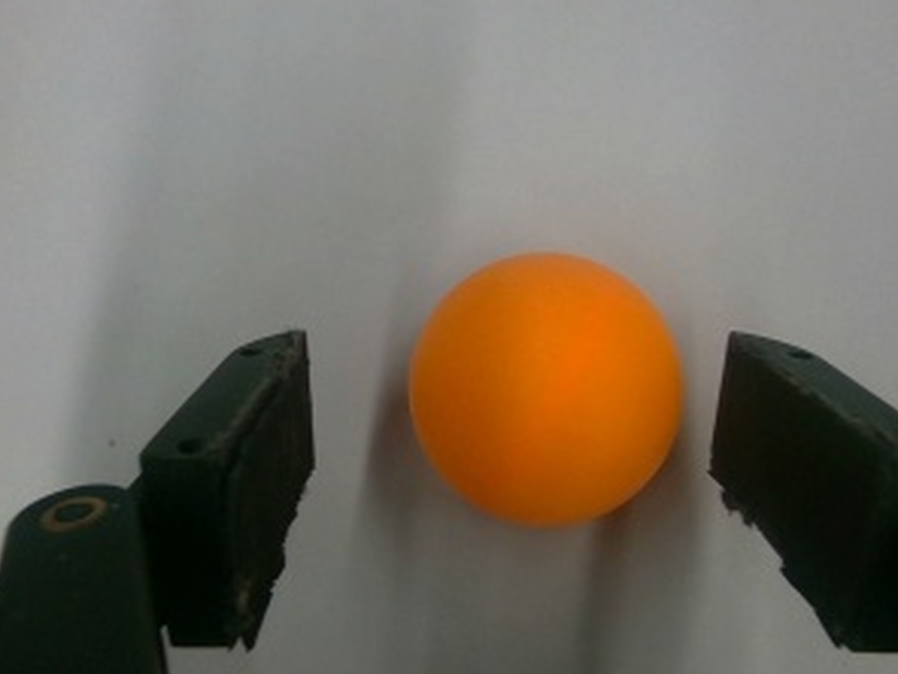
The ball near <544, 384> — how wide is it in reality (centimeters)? 3.8 centimeters
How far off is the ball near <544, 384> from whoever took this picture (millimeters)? 84 millimeters
